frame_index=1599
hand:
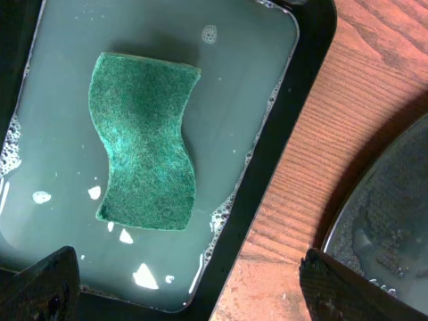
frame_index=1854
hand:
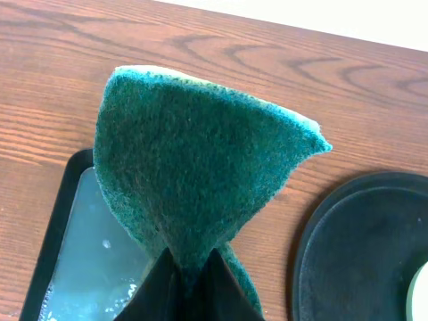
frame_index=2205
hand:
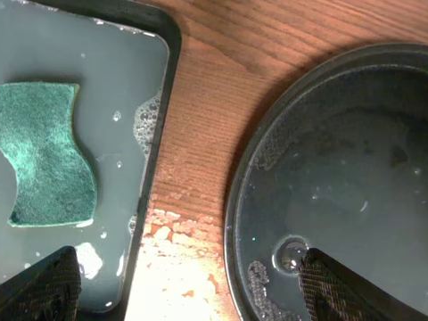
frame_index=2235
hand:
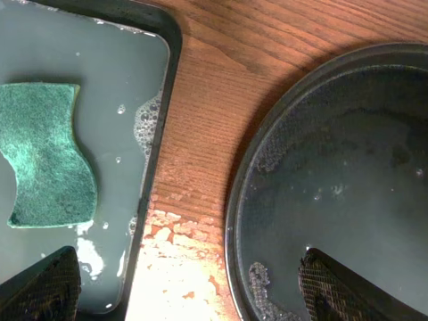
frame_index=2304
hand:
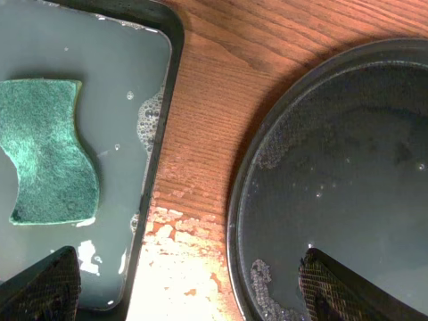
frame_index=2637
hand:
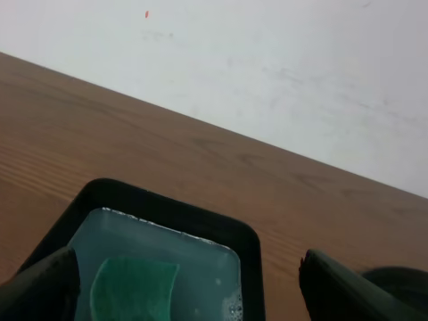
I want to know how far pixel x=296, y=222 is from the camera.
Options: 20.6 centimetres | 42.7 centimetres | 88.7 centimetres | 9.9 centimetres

42.7 centimetres

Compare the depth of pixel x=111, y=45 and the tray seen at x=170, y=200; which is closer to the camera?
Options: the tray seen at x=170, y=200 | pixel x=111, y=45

the tray seen at x=170, y=200

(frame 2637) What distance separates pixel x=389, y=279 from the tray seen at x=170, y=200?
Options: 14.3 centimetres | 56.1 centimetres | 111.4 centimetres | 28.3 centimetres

28.3 centimetres

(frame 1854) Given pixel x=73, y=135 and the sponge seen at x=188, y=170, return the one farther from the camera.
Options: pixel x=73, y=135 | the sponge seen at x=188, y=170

pixel x=73, y=135

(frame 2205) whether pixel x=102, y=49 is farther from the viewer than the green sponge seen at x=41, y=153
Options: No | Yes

Yes

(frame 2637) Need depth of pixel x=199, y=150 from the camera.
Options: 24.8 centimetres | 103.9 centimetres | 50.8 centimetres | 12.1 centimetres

50.8 centimetres

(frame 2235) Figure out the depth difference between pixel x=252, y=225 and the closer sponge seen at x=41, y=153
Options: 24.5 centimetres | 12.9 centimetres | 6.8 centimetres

6.8 centimetres

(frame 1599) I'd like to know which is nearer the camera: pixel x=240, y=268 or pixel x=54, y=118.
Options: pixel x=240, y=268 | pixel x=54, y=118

pixel x=54, y=118

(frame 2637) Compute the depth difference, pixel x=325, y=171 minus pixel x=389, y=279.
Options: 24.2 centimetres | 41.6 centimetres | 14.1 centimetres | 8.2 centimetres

24.2 centimetres

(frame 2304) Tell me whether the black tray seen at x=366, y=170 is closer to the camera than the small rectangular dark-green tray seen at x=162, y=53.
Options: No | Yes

No

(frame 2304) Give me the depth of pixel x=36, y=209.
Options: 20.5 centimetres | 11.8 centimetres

20.5 centimetres

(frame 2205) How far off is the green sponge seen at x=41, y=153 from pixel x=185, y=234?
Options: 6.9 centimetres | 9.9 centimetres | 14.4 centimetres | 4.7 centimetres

14.4 centimetres

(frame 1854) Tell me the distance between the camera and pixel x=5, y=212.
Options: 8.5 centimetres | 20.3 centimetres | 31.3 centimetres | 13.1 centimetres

31.3 centimetres

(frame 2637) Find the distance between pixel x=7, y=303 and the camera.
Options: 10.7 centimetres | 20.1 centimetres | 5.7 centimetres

5.7 centimetres

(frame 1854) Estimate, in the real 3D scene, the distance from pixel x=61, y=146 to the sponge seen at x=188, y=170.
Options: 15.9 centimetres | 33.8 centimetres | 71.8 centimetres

33.8 centimetres

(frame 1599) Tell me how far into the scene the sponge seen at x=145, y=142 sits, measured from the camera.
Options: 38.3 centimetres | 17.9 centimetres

17.9 centimetres

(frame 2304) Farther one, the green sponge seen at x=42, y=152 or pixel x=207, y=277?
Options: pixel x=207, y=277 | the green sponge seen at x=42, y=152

pixel x=207, y=277

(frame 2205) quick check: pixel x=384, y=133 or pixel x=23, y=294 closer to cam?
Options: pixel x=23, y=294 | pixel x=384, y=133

pixel x=23, y=294

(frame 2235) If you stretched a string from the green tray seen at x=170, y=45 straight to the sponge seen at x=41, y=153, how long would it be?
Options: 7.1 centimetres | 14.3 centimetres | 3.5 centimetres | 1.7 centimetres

14.3 centimetres

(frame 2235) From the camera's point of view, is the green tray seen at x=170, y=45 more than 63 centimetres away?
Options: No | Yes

No

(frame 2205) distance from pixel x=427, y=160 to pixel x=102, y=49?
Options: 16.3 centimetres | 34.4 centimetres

34.4 centimetres

